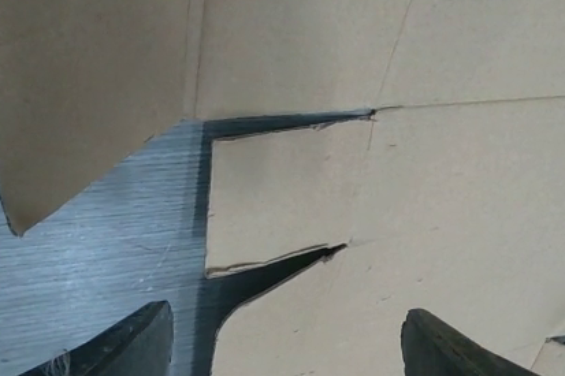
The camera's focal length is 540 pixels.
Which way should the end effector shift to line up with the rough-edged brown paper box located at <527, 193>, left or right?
Right
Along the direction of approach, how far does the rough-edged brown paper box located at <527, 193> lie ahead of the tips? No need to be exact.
Around 10 cm
